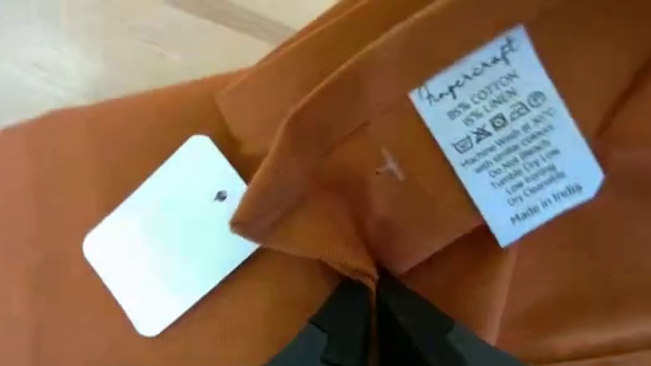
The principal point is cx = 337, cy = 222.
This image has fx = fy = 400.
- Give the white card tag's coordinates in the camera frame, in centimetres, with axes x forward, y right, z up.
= (11.6, -4.7, -0.4)
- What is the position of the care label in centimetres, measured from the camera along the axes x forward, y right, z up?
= (9.6, 4.2, 2.1)
